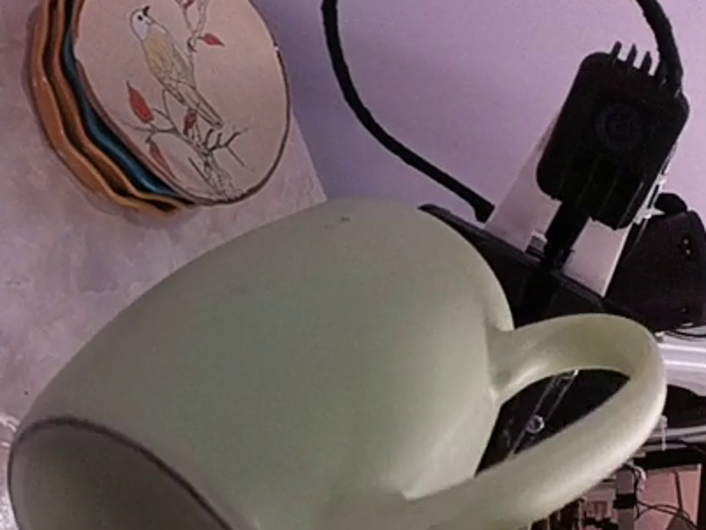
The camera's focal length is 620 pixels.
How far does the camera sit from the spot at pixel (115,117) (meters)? It's roughly 0.344 meters from the lens.
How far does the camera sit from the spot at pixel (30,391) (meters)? It's roughly 0.312 meters from the lens.
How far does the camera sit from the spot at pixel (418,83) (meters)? It's roughly 0.716 meters from the lens.
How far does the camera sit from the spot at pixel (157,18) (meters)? It's roughly 0.395 meters from the lens.
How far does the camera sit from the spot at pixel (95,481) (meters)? It's roughly 0.068 meters from the lens.
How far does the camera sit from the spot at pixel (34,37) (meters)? It's roughly 0.342 meters from the lens.
